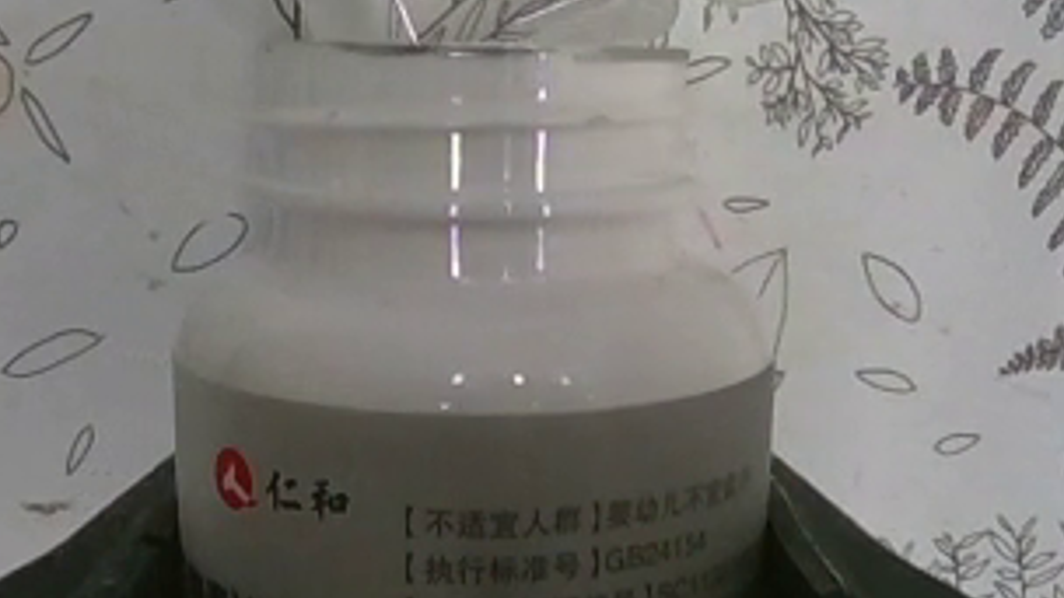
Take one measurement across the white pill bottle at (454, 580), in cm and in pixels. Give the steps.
True size ≈ 4.5 cm
Edges: (187, 577), (754, 584)
Size in the image = √((754 − 187)² + (584 − 577)²) = 567 px
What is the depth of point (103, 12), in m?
0.16
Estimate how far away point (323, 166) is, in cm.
10.1
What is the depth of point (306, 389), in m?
0.10
